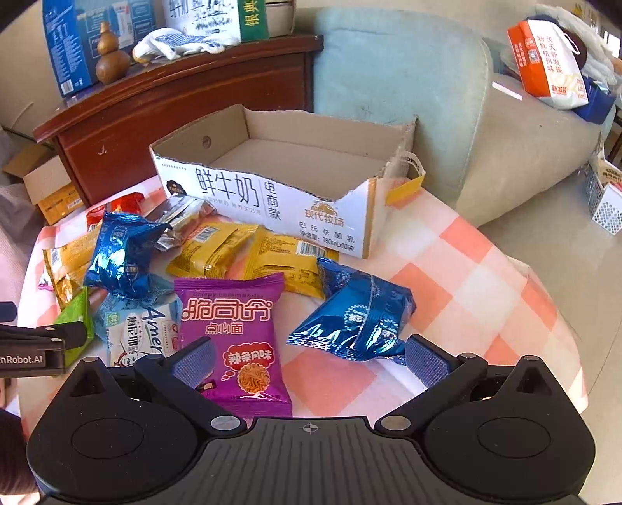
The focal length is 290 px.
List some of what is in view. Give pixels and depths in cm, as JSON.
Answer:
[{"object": "purple packet", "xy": [233, 330], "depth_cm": 20.0}, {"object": "wooden gourd", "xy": [111, 58], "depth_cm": 25.5}, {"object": "empty cut-open milk carton box", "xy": [272, 194], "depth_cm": 25.5}, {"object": "blue foil packet", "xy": [354, 315], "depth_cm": 17.9}, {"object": "pale green sofa", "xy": [428, 105], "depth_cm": 28.5}]

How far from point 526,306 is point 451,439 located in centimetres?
26.3

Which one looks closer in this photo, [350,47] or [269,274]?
[269,274]

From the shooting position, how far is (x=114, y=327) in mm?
201

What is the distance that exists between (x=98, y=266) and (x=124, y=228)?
0.142 feet

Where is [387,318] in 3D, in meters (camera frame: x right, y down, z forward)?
(0.049, 0.032, 0.181)

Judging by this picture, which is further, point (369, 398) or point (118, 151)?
point (118, 151)

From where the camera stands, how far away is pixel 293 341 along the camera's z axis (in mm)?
180

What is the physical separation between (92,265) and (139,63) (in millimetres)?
432

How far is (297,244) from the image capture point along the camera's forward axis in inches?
10.44

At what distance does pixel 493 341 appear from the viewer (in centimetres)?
21.4

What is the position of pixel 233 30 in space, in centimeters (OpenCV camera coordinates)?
(-12.0, -36.9, 32.3)

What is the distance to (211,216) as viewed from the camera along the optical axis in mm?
322

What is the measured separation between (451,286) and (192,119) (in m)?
0.428

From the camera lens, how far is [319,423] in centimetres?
5.7

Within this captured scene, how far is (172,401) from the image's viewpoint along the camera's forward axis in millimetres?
62

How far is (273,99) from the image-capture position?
1.428 ft

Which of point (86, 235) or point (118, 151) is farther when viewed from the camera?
point (118, 151)
